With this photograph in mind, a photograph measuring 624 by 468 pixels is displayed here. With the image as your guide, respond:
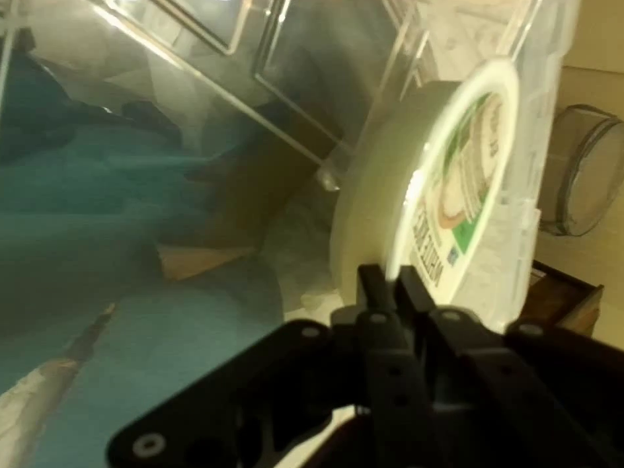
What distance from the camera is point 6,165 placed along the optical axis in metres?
0.139

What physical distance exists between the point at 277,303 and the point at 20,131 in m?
0.135

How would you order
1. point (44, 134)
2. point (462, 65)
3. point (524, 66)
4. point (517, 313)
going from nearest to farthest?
point (44, 134) < point (462, 65) < point (524, 66) < point (517, 313)

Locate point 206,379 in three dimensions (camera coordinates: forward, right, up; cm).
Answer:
(10.1, -2.2, -3.1)

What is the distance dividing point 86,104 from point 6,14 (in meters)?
0.029

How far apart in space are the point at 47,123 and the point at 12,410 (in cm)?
10.7

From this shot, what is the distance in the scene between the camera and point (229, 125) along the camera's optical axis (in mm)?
179

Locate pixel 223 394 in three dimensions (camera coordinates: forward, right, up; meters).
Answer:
(0.096, -0.018, -0.032)

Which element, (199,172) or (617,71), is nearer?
(199,172)

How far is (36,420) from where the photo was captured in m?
0.182

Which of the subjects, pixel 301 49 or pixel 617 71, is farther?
pixel 617 71

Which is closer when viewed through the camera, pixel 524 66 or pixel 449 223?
pixel 449 223

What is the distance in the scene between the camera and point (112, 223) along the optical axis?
0.167 meters

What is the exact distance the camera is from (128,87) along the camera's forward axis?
151mm

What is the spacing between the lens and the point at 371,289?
5.87 inches

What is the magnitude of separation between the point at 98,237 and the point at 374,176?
0.098 meters

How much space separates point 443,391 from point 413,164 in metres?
0.072

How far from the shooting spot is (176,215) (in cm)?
18.1

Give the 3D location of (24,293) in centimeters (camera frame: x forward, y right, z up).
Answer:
(15.9, -9.5, -2.0)

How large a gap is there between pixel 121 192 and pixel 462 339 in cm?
11.8

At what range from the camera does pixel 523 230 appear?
1.250ft

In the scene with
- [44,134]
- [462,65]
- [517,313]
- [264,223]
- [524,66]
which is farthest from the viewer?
[517,313]

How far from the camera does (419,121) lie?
0.163 m
